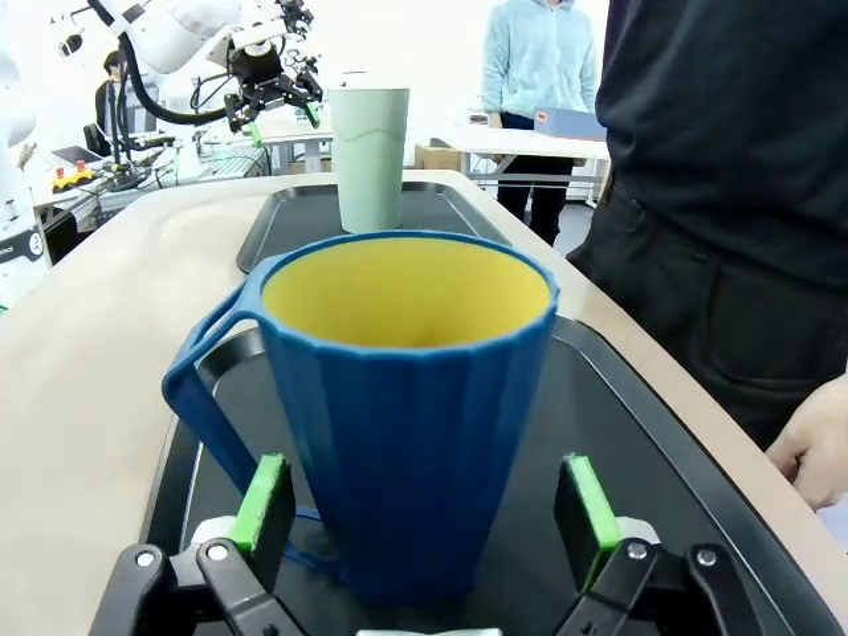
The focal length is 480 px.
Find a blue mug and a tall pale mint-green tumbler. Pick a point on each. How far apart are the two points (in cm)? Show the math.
Blue mug: pixel (414, 469), depth ≈ 10.7 cm
Tall pale mint-green tumbler: pixel (369, 115), depth ≈ 44.6 cm
Gap in the image plane ≈ 25.2 cm
Depth gap = 44.6 − 10.7 = 33.9 cm
Straight-line distance = √(gap in the image plane² + depth gap²) = √(25.2² + 33.9²) = 42.2 cm
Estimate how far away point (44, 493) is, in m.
0.185
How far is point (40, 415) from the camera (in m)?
0.238
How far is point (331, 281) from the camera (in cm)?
14.0
